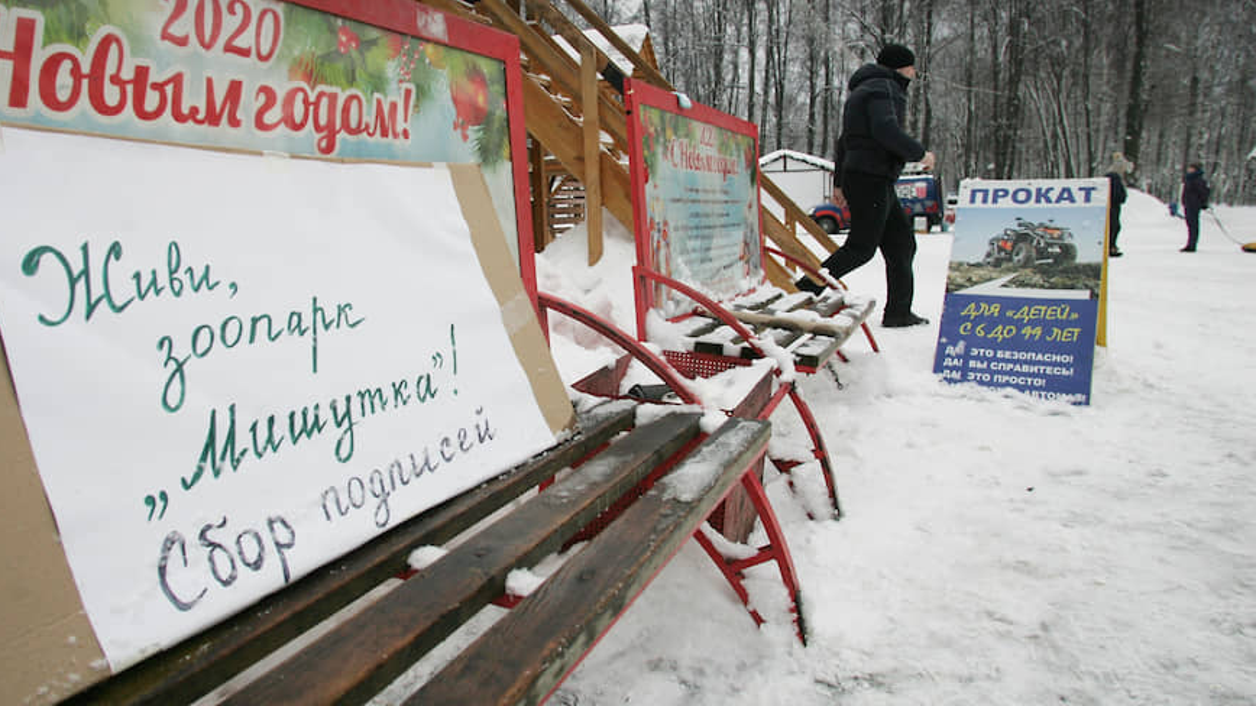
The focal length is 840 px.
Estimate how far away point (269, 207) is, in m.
1.97
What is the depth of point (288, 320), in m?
1.93
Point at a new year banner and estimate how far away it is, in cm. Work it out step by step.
Position in the image: (695, 196)
Opposite edges: (672, 94), (715, 297)
Apparent size = √((715 − 672)² + (297 − 94)²) = 208 px
True size ≈ 101.0 cm
Distance = focal length × true size / apparent size = 840 × 101.0 / 208 = 407.9 cm
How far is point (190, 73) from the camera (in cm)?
191.8
